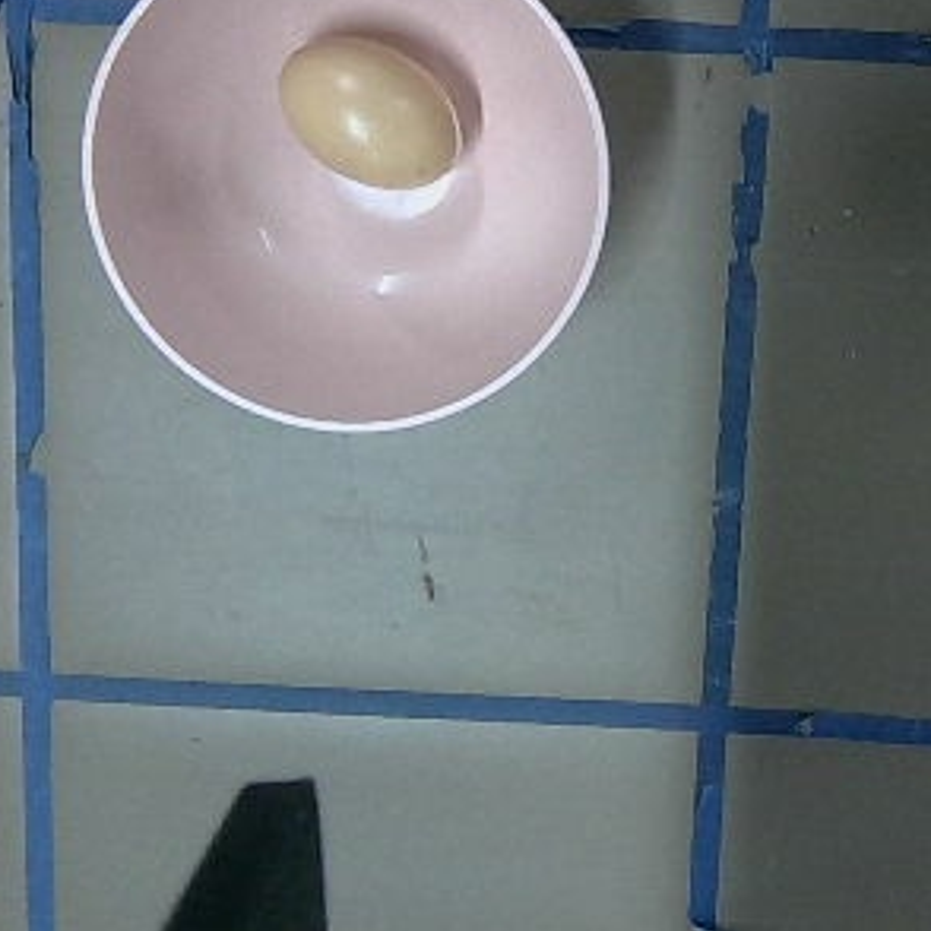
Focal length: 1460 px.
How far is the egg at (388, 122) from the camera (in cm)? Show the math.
True span ≈ 6.0 cm
Opposite edges: (285, 64), (455, 161)
Apparent span = √((455 - 285)² + (161 - 64)²) = 196 px
Distance from the camera = focal length · true span / apparent span = 1460 · 6.0 / 196 = 44.7 cm
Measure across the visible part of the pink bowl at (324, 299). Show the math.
True span ≈ 15.0 cm
Opposite edges: (83, 171), (606, 171)
Apparent span = 606 - 83 = 523 px
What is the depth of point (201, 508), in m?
0.50
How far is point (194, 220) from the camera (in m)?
0.46
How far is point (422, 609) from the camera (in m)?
0.51
